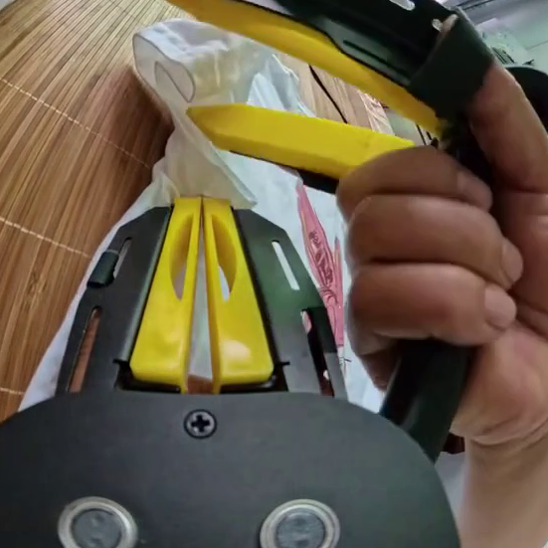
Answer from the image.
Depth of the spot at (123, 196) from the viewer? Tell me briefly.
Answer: The camera is 156 mm from the spot at (123, 196).
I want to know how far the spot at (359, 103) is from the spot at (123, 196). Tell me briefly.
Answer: It comes to 1470 mm.
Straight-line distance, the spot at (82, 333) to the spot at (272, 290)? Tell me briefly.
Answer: Around 56 mm, point to point.
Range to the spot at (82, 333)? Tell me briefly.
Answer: Roughly 63 mm from the viewpoint.
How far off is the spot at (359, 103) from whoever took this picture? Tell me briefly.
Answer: Roughly 1260 mm from the viewpoint.
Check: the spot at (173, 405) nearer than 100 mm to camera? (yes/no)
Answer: Yes
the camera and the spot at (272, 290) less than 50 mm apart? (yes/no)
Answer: No
